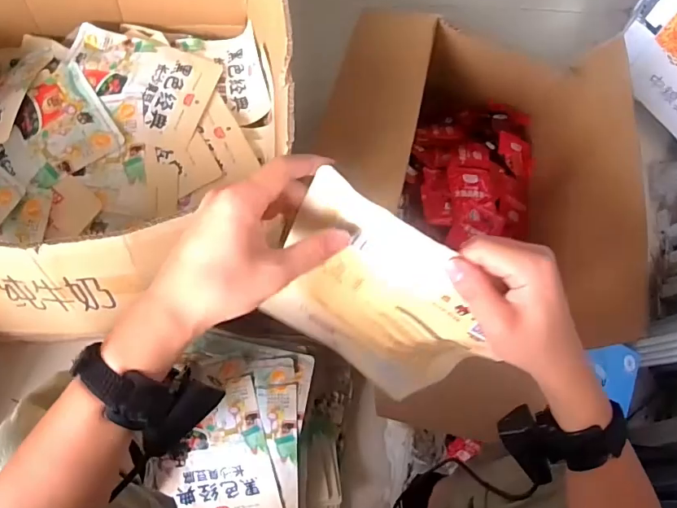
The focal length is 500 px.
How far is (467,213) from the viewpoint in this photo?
813mm

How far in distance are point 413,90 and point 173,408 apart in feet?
2.011

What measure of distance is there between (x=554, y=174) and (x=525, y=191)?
12.6 cm

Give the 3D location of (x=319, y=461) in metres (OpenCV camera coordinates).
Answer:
(-0.026, 0.348, 0.790)

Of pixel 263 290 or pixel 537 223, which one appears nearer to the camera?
pixel 263 290

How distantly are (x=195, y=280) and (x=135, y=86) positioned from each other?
0.575 metres

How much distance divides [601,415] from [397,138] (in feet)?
1.653

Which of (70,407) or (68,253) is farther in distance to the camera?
(68,253)

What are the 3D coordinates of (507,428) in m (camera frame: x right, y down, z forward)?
(0.137, 0.140, 0.368)

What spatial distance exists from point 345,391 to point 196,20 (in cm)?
70.4

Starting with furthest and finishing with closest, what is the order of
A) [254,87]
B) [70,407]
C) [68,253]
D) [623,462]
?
[254,87], [68,253], [623,462], [70,407]

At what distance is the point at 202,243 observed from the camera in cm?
29.4

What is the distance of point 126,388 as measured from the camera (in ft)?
0.873

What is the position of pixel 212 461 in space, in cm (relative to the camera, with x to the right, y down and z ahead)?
(-19.5, 33.6, 73.5)

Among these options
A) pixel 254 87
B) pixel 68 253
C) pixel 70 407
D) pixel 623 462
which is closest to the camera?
pixel 70 407

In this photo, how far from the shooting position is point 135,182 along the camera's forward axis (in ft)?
2.237

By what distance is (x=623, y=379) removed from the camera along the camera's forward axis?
813 mm

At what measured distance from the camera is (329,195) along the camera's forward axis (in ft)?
1.106

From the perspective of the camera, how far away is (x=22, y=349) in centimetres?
78.7

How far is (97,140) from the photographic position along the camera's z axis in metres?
0.678

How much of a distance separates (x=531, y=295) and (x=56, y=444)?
0.310 meters

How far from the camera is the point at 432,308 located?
36.3 cm

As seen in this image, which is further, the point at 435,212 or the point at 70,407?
the point at 435,212
